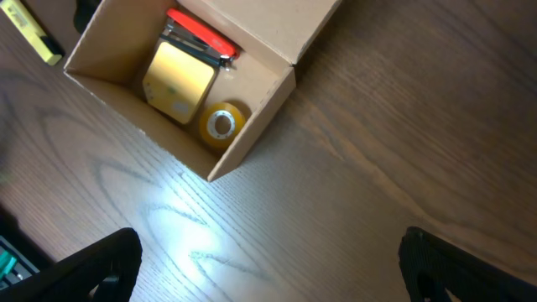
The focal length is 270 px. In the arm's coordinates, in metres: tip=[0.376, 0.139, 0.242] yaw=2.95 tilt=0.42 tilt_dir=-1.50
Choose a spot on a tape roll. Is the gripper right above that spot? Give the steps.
Tape roll: pixel (219, 137)
Going straight down, the gripper lands at: (290, 173)
Gap right in the picture ≈ -0.088 m
Gap up in the picture ≈ 0.044 m
Picture right, in the arm's axes = (cos(yaw), sin(yaw)) = (cos(2.95), sin(2.95)) = (-0.982, 0.190)
Picture up, in the arm's axes = (-sin(yaw), cos(yaw)) = (-0.190, -0.982)
Move = gap right · picture right + gap up · picture up = -0.088 · (-0.982, 0.190) + 0.044 · (-0.190, -0.982) = (0.078, -0.060) m
New position = tip + move = (0.376, 0.139) + (0.078, -0.060) = (0.454, 0.079) m
Length of the move = √(0.078² + (-0.060)²) = 0.098 m
Lined up (within 0.02 m)? 0.098 ≥ 0.02, so no
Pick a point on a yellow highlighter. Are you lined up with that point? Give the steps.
Yellow highlighter: pixel (44, 44)
Going straight down, the gripper lands at: (290, 173)
Gap right in the picture ≈ -0.334 m
Gap up in the picture ≈ 0.171 m
Picture right, in the arm's axes = (cos(yaw), sin(yaw)) = (cos(2.95), sin(2.95)) = (-0.982, 0.190)
Picture up, in the arm's axes = (-sin(yaw), cos(yaw)) = (-0.190, -0.982)
Move = gap right · picture right + gap up · picture up = -0.334 · (-0.982, 0.190) + 0.171 · (-0.190, -0.982) = (0.295, -0.231) m
New position = tip + move = (0.376, 0.139) + (0.295, -0.231) = (0.671, -0.092) m
Length of the move = √(0.295² + (-0.231)²) = 0.375 m
Lined up (within 0.02 m)? 0.375 ≥ 0.02, so no
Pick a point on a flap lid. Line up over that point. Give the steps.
Flap lid: pixel (284, 22)
Going straight down, the gripper lands at: (290, 173)
Gap right in the picture ≈ -0.003 m
Gap up in the picture ≈ 0.143 m
Picture right, in the arm's axes = (cos(yaw), sin(yaw)) = (cos(2.95), sin(2.95)) = (-0.982, 0.190)
Picture up, in the arm's axes = (-sin(yaw), cos(yaw)) = (-0.190, -0.982)
Move = gap right · picture right + gap up · picture up = -0.003 · (-0.982, 0.190) + 0.143 · (-0.190, -0.982) = (-0.024, -0.141) m
New position = tip + move = (0.376, 0.139) + (-0.024, -0.141) = (0.352, -0.002) m
Length of the move = √((-0.024)² + (-0.141)²) = 0.143 m
Already lined up (within 0.02 m)? 0.143 ≥ 0.02, so no
